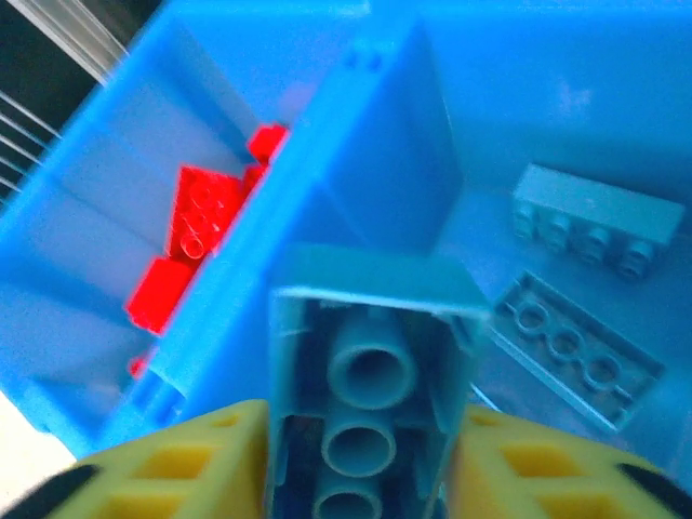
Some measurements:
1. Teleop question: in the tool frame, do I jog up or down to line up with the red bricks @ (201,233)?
It's down in the gripper's frame.
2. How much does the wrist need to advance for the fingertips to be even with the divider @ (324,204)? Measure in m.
0.067 m or so.
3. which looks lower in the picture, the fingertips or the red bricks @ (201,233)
In the picture, the fingertips appear lower than the red bricks @ (201,233).
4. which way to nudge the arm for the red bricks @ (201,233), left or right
My answer: left.
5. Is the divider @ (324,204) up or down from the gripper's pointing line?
Move the gripper up.
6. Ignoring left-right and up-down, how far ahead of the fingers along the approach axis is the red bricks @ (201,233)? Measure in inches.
About 6.6 in along the axis.
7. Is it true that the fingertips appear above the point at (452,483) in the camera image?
Yep.
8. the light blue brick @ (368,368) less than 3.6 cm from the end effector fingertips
yep
